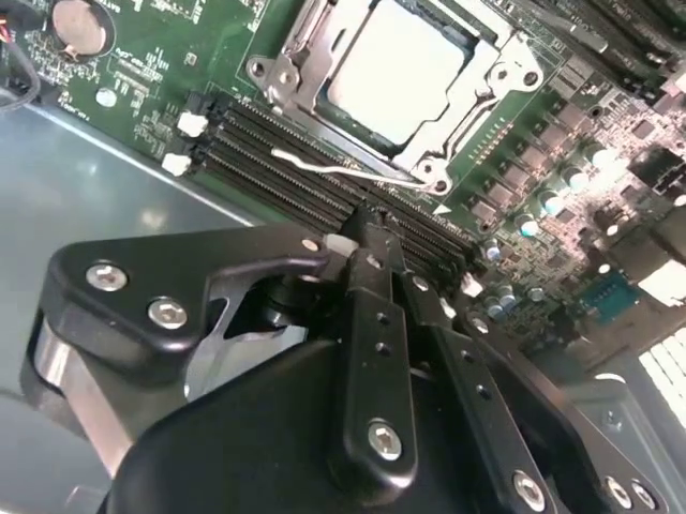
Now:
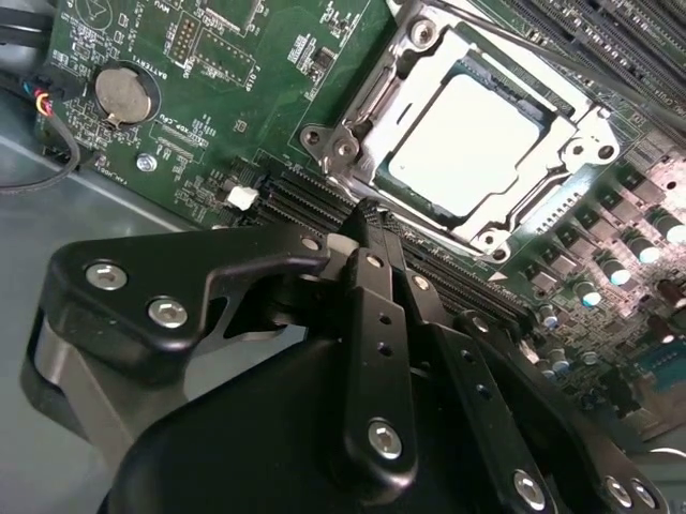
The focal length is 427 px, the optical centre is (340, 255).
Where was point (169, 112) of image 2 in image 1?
[125, 46]
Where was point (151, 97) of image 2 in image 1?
[105, 29]
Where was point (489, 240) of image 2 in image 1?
[428, 169]
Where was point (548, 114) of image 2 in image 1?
[471, 39]
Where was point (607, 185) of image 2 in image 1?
[535, 113]
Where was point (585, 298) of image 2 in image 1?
[523, 227]
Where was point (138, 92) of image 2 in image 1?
[92, 23]
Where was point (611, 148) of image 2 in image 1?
[535, 74]
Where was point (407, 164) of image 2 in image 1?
[346, 93]
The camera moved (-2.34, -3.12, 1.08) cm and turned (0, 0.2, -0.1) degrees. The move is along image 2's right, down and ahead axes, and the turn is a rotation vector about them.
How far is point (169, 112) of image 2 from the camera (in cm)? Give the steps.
Match in image 1: (125, 46)
Lens distortion: small
With the camera's turn undone = (125, 46) rotated by (0, -0.2, 0.1) degrees = (123, 45)
Shift in y = 45 - 112 = -67 px
Pixels from centre = 45 - 255 = -210 px
Depth = (focal length * move down - pixels from centre * move ahead) / shift = (427 * (-3.12) - (-210) * 1.08) / (-67) = (-1332.24 - (-226.8)) / (-67) = -1105.44 / (-67) = 16.5 cm
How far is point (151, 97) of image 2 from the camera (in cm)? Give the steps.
Match in image 1: (105, 29)
Lens distortion: small
With the camera's turn undone = (105, 29) rotated by (0, -0.2, 0.1) degrees = (103, 28)
Shift in y = 28 - 97 = -69 px
Pixels from centre = 28 - 255 = -227 px
Depth = (focal length * move down - pixels from centre * move ahead) / shift = (427 * (-3.12) - (-227) * 1.08) / (-69) = (-1332.24 - (-245.16)) / (-69) = -1087.08 / (-69) = 15.8 cm
